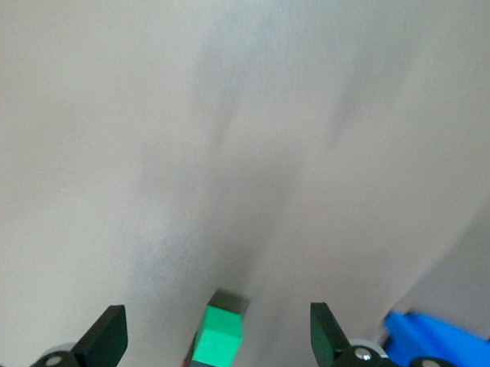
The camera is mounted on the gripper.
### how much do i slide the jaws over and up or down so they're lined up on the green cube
left: 0.6 centimeters / down: 7.7 centimeters

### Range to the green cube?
26.7 centimeters

